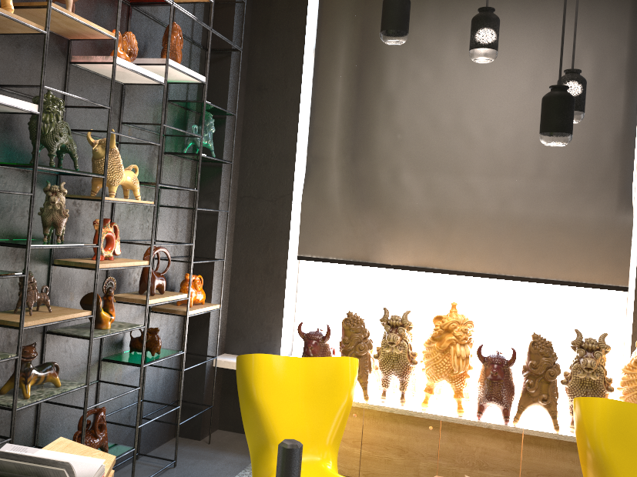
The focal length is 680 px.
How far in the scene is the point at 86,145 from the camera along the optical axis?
11.6 ft

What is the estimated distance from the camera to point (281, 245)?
16.2 ft

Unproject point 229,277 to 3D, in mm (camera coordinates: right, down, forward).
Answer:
(-655, 286, 5044)

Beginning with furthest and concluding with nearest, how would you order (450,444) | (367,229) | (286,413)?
(367,229)
(450,444)
(286,413)

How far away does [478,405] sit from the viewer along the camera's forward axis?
3.96m

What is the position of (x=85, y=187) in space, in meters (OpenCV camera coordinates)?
(-1.23, -0.27, 3.56)

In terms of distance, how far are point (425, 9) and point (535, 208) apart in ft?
5.07

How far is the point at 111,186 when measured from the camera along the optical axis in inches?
135

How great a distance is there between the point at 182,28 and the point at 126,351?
2098 mm

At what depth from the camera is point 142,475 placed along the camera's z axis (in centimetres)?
411

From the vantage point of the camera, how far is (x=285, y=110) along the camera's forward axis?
493cm

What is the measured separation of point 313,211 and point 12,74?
7.77 ft

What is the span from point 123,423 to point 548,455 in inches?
97.3

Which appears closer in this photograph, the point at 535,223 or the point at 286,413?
the point at 286,413

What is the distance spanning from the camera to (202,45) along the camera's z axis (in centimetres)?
468

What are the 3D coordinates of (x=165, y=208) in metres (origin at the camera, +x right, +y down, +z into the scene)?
(-0.99, -0.19, 4.40)

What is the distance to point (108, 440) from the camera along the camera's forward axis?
4011 mm

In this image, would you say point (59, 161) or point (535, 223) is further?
point (535, 223)

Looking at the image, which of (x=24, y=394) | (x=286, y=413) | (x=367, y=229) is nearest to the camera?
(x=24, y=394)

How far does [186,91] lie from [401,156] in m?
1.53

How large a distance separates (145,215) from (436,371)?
197 centimetres

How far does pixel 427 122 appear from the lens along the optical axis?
464 cm

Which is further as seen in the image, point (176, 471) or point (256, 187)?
point (256, 187)
